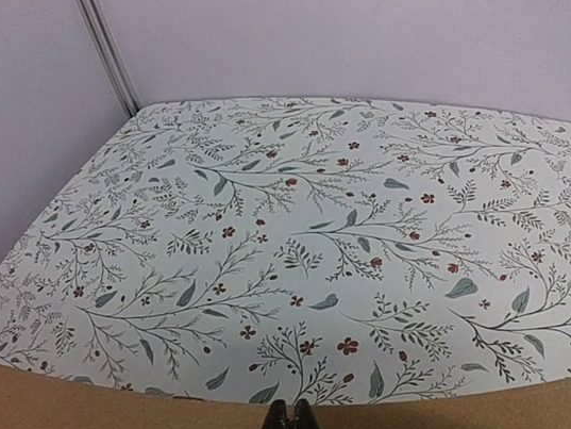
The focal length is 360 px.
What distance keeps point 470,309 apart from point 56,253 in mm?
533

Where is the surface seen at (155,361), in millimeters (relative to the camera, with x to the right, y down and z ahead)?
(-125, 141, 316)

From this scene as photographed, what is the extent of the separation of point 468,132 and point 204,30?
0.48 metres

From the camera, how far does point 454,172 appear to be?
41.9cm

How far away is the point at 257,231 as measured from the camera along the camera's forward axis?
41.3cm

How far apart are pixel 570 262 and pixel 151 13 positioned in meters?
0.77

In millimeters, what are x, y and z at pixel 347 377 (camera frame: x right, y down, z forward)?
(51, 133, 275)

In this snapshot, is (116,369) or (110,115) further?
(110,115)

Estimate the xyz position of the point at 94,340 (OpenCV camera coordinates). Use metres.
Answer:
(-0.210, 0.136, 0.343)

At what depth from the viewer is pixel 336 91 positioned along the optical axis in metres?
0.60

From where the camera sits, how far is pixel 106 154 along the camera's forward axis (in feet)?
2.10

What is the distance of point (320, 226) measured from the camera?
1.316ft

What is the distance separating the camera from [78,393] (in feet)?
0.36

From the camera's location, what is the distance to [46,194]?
0.61 m

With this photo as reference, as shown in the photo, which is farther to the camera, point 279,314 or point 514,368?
point 279,314

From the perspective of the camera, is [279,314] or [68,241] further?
[68,241]

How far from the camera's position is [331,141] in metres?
0.51

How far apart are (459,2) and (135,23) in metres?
0.59

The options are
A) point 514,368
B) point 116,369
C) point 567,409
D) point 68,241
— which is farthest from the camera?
point 68,241

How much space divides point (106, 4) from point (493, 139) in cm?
75.8

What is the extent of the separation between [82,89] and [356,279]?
67.3cm

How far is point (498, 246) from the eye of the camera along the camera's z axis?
0.33 meters

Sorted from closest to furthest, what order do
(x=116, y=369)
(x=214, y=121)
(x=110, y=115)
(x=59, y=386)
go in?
(x=59, y=386), (x=116, y=369), (x=214, y=121), (x=110, y=115)
